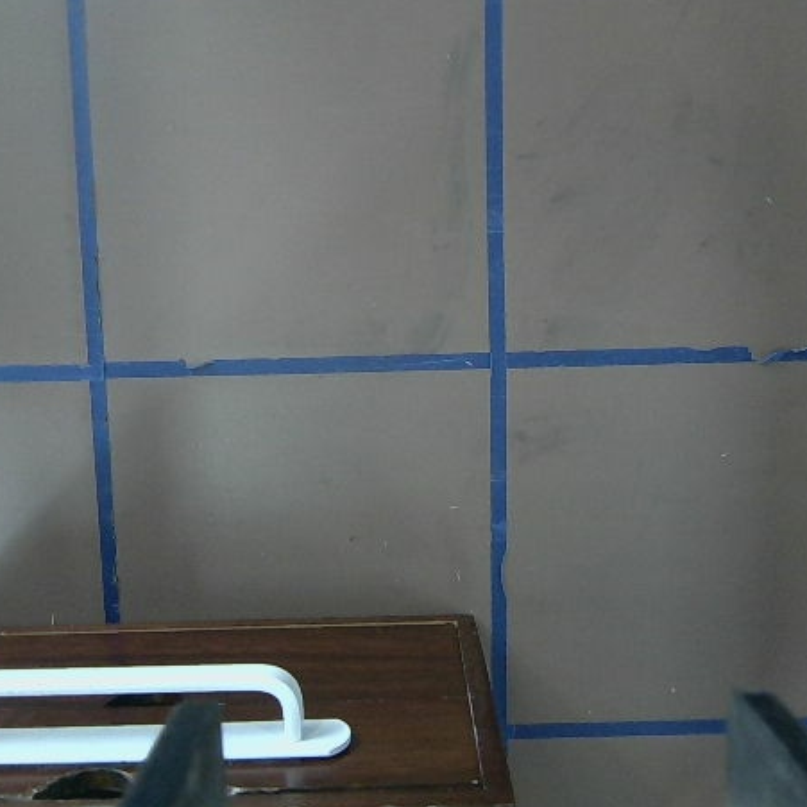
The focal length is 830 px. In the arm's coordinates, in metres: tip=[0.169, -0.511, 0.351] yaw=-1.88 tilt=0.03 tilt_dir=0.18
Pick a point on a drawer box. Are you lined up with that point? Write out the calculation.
Drawer box: pixel (423, 766)
Going straight down, the gripper lands at: (438, 466)
Error right in the picture ~ -0.012 m
Error up in the picture ~ -0.104 m
Picture right, in the arm's axes = (cos(yaw), sin(yaw)) = (cos(-1.88), sin(-1.88)) = (-0.304, -0.953)
Picture up, in the arm's axes = (-sin(yaw), cos(yaw)) = (0.953, -0.304)
Move = error right * picture right + error up * picture up = -0.012 * (-0.304, -0.953) + (-0.104) * (0.953, -0.304) = (-0.095, 0.043) m
Target = tip + move = (0.169, -0.511) + (-0.095, 0.043) = (0.074, -0.468) m
Distance to move = sqrt((-0.095)**2 + 0.043**2) = 0.104 m
Lined up (within 0.02 m)? 0.104 >= 0.02, so no
